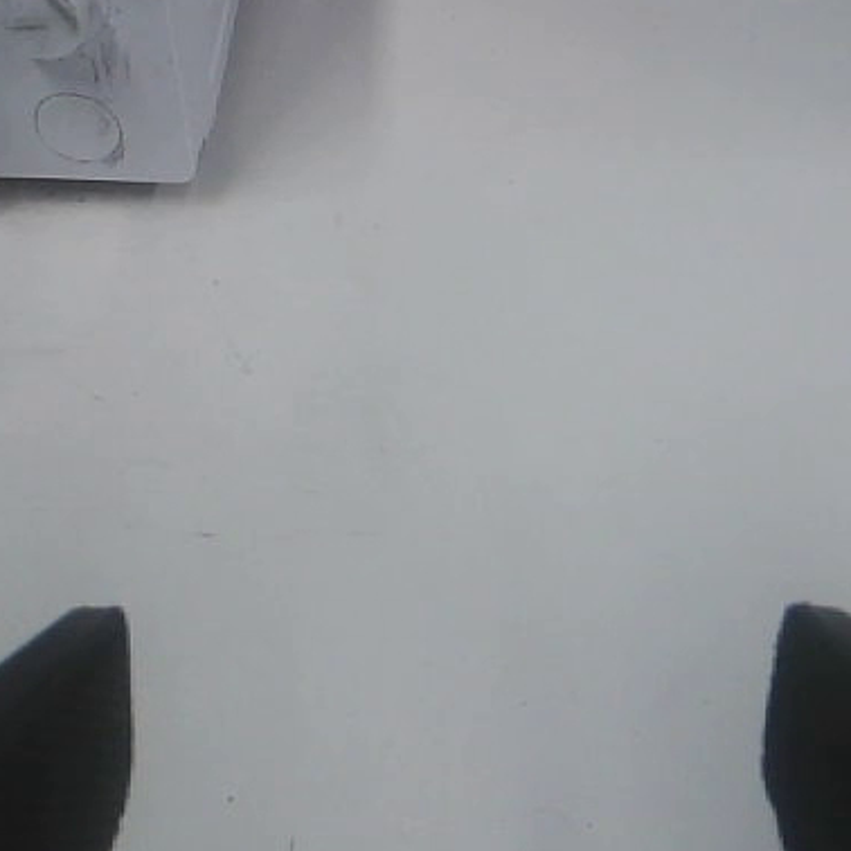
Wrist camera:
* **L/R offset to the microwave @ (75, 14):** Left 13.6 centimetres.
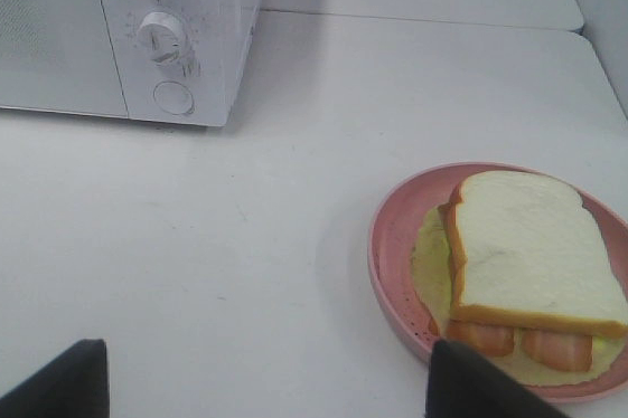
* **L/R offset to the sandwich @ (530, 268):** Right 18.0 centimetres.
